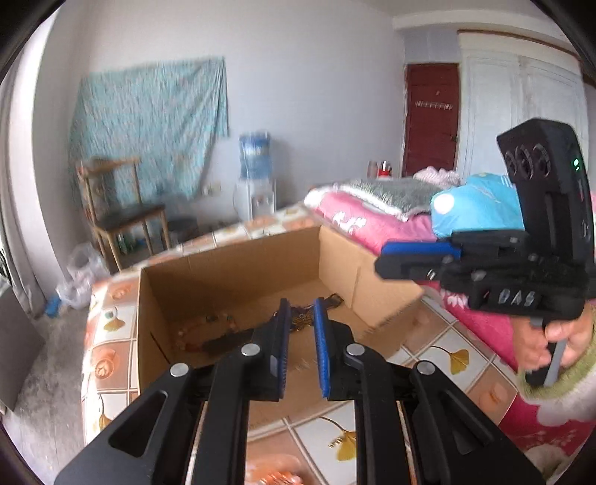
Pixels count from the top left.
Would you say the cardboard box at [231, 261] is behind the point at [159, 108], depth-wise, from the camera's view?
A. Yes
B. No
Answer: B. No
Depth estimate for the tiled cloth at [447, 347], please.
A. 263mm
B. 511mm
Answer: A. 263mm
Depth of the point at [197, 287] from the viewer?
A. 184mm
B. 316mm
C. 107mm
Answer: B. 316mm
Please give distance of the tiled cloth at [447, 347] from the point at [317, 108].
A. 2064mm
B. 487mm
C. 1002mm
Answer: A. 2064mm
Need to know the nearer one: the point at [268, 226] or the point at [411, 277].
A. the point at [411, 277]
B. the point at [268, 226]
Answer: A. the point at [411, 277]
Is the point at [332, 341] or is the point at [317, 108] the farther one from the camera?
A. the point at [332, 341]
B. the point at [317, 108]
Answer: B. the point at [317, 108]
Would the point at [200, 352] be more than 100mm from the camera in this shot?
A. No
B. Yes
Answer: B. Yes
